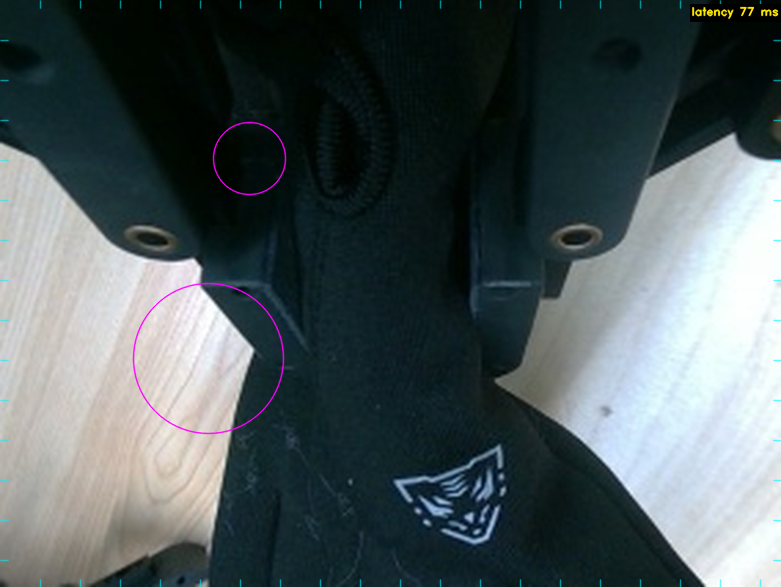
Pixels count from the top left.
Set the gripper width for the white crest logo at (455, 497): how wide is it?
0.015 meters.
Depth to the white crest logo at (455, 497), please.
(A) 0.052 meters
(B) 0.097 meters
B
